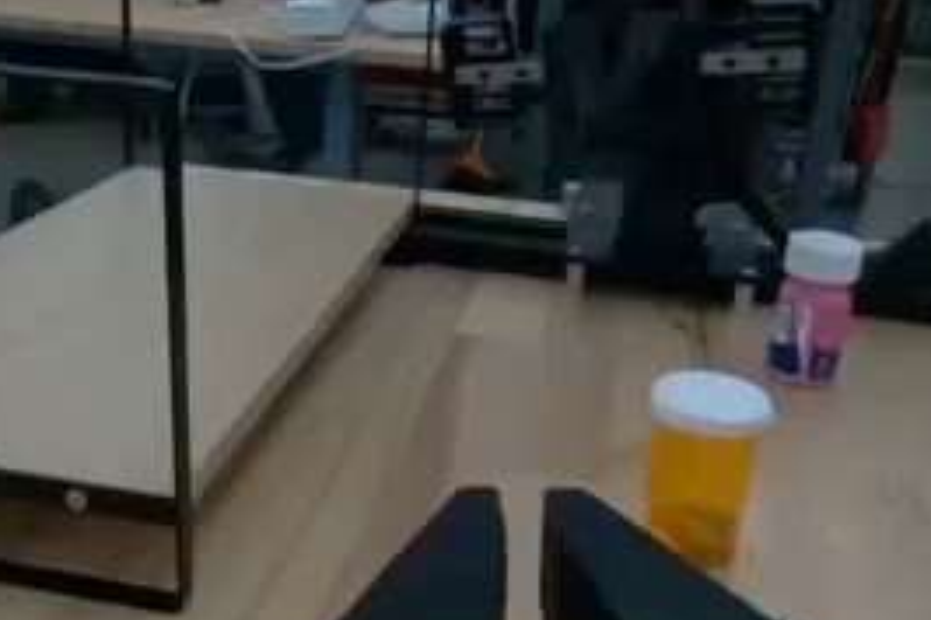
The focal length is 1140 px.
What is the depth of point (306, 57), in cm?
213.2
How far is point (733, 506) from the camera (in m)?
0.427
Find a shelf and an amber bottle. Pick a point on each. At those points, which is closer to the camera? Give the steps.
Shelf: at (96, 310), depth ≈ 51.7 cm
Amber bottle: at (708, 464), depth ≈ 41.5 cm
Comparison: 41.5 < 51.7
Closer: amber bottle
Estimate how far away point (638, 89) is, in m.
0.553
